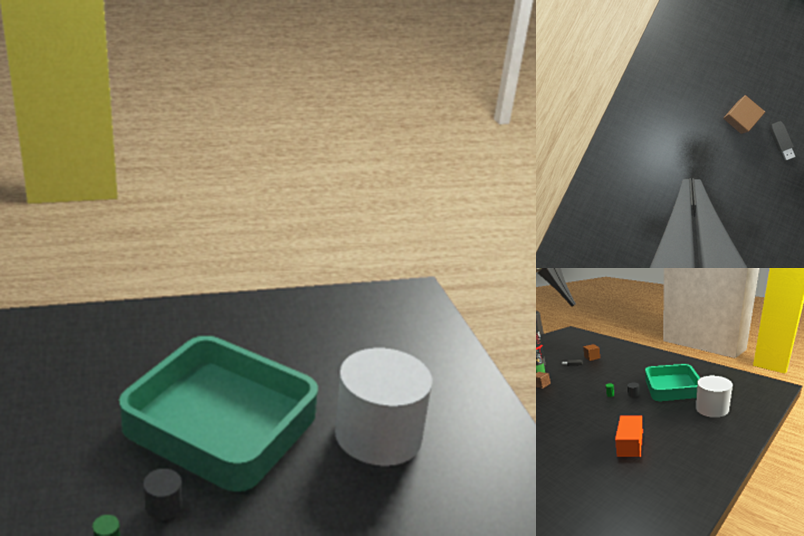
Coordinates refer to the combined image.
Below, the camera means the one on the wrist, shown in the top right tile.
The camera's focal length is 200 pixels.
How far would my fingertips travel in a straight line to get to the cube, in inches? 5.0 in
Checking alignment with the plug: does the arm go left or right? Right
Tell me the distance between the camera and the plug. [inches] 10.1 in
